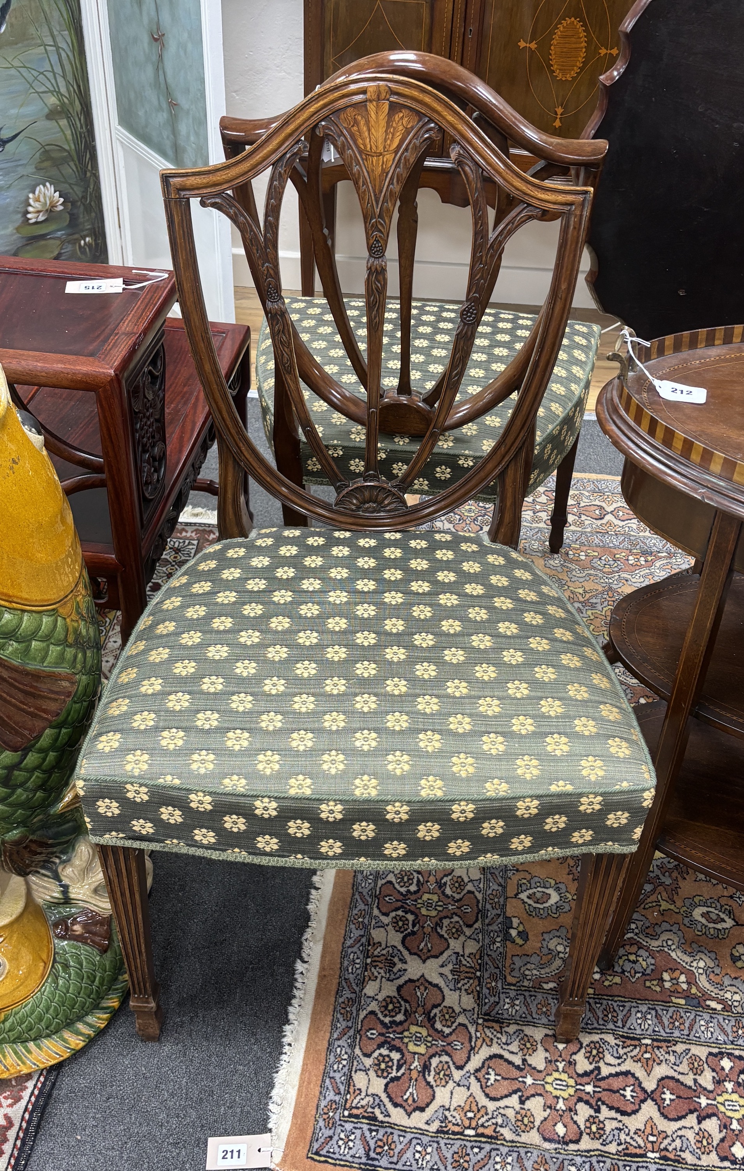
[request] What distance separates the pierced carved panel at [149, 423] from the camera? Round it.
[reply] Estimated at 179 centimeters.
